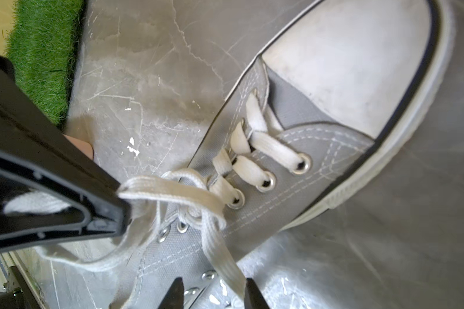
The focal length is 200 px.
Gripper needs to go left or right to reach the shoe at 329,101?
Easy: right.

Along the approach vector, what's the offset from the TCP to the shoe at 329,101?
2.6 centimeters more.

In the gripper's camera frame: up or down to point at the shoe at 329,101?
Looks like up.

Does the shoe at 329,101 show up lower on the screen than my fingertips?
No.

